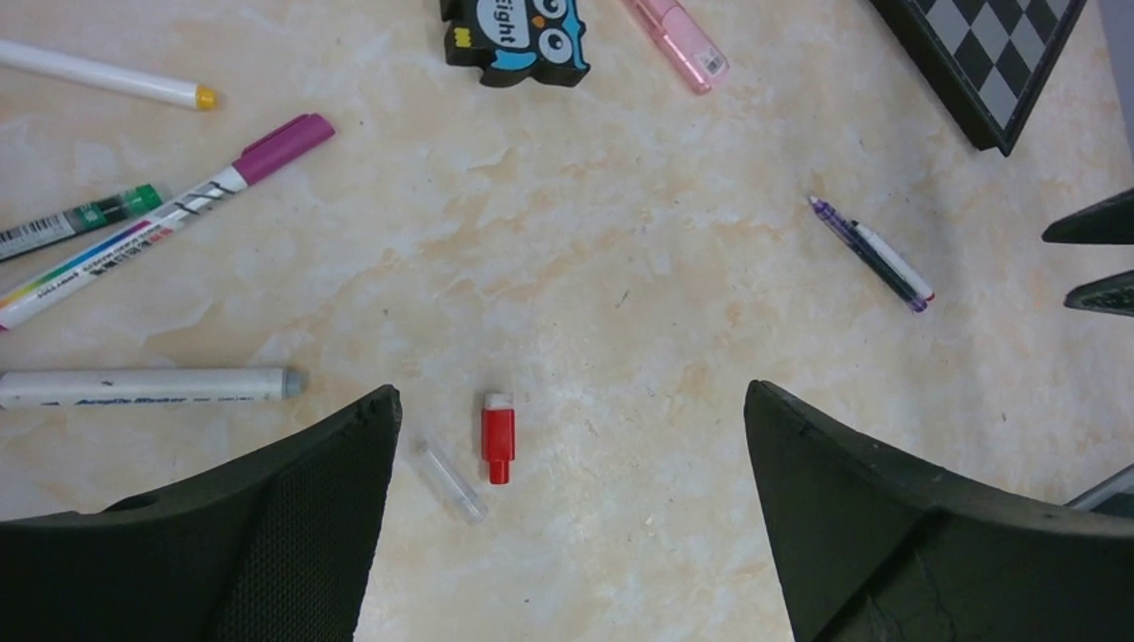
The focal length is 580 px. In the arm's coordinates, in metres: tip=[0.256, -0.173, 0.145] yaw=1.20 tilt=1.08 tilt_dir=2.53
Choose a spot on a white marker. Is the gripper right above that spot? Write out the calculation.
White marker: at (887, 253)
Where the gripper would land: (460, 404)
Gap right in the image ≈ 0.279 m
Gap up in the image ≈ 0.103 m
Image right, in the arm's axes = (cos(yaw), sin(yaw)) = (cos(1.20), sin(1.20)) = (0.362, 0.932)
Image up, in the arm's axes = (-sin(yaw), cos(yaw)) = (-0.932, 0.362)
Move = gap right × image right + gap up × image up = 0.279 × (0.362, 0.932) + 0.103 × (-0.932, 0.362) = (0.005, 0.297) m
Goal = tip + move = (0.256, -0.173) + (0.005, 0.297) = (0.261, 0.124) m
Length of the move = √(0.005² + 0.297²) = 0.297 m
Lined up (within 0.02 m)? 0.297 ≥ 0.02, so no
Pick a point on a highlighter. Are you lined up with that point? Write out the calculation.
Highlighter: at (694, 56)
Where the gripper would land: (460, 404)
Gap right in the image ≈ 0.121 m
Gap up in the image ≈ 0.197 m
Image right, in the arm's axes = (cos(yaw), sin(yaw)) = (cos(1.20), sin(1.20)) = (0.362, 0.932)
Image up, in the arm's axes = (-sin(yaw), cos(yaw)) = (-0.932, 0.362)
Move = gap right × image right + gap up × image up = 0.121 × (0.362, 0.932) + 0.197 × (-0.932, 0.362) = (-0.140, 0.184) m
Goal = tip + move = (0.256, -0.173) + (-0.140, 0.184) = (0.116, 0.011) m
Length of the move = √((-0.140)² + 0.184²) = 0.231 m
Lined up (within 0.02 m)? 0.231 ≥ 0.02, so no
